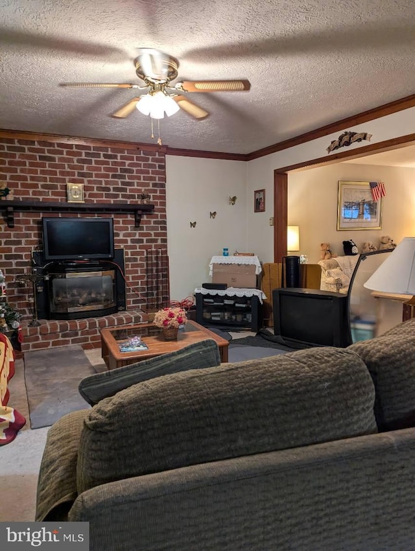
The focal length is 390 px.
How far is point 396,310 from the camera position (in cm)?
253

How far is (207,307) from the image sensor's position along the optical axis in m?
4.97

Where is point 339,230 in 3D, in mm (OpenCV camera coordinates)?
(2167, -740, 6344)

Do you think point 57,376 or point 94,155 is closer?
point 57,376

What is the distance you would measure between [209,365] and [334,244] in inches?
220

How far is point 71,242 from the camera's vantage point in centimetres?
439

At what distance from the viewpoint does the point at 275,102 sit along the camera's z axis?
3285mm

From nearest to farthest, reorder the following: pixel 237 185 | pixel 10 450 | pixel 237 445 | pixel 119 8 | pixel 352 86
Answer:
pixel 237 445
pixel 119 8
pixel 10 450
pixel 352 86
pixel 237 185

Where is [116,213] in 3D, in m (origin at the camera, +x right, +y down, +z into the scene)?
(-1.12, -0.76, 4.73)

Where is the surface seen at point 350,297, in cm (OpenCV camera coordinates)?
(91, 14, 246)

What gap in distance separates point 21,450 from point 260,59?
2814mm

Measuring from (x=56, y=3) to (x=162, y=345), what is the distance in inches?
84.1

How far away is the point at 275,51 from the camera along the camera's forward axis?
238cm

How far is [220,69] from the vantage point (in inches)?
106

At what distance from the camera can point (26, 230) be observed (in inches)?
169

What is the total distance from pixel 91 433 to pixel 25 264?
3.93 meters

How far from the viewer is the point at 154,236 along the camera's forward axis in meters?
4.99

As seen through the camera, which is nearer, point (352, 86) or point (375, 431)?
point (375, 431)

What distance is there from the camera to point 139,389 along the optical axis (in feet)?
2.91

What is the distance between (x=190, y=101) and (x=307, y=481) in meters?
2.76

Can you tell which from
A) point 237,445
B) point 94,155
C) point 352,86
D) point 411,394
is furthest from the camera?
point 94,155

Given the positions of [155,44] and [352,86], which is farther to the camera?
[352,86]

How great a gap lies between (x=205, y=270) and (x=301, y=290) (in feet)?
5.62
